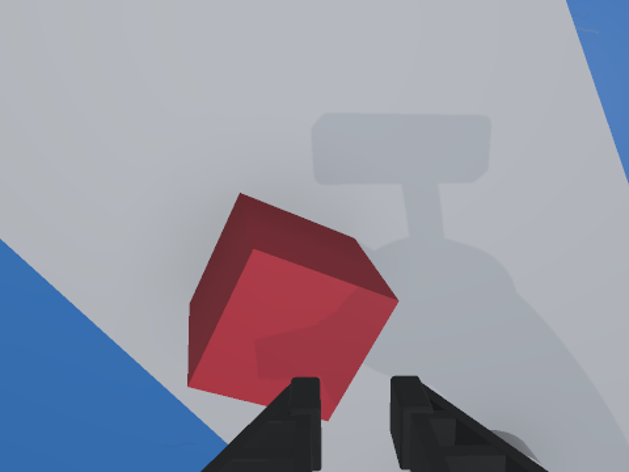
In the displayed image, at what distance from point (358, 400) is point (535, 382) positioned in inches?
4.13

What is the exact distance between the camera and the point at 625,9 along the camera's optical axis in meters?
0.21

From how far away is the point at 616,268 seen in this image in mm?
269

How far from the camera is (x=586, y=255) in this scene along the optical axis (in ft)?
0.86

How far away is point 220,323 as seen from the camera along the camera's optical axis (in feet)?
0.55

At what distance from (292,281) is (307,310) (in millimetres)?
13

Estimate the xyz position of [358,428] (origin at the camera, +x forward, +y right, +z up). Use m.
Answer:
(0.276, 0.024, -0.104)

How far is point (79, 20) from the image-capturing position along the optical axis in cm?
17.4

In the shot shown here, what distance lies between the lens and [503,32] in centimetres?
20.7

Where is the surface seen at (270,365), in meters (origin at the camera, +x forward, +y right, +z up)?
(0.179, -0.015, -0.045)

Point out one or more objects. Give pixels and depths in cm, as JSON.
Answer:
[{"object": "cube", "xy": [283, 308], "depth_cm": 17.1}]

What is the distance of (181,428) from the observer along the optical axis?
0.825 feet

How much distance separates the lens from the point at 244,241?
0.17 metres

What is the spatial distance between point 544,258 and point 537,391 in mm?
87

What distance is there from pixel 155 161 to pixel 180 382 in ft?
0.35
